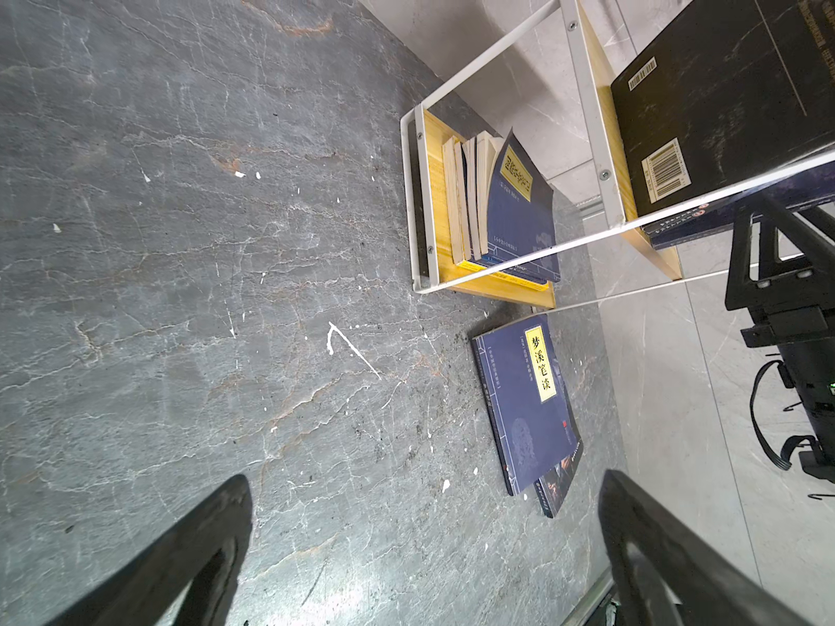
### Does the barcode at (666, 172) need to move down or up in the image so that it reaches the yellow title label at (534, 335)?
Down

### Does the barcode have to shift right or left so it's in the horizontal middle of the photo?
Left

### Relative to the yellow title label, is the gripper positioned on the left or the right in this image?
Left

### If the gripper picked up the barcode, would it bring it closer to the camera or farther from the camera to place it at the yellow title label?
Farther

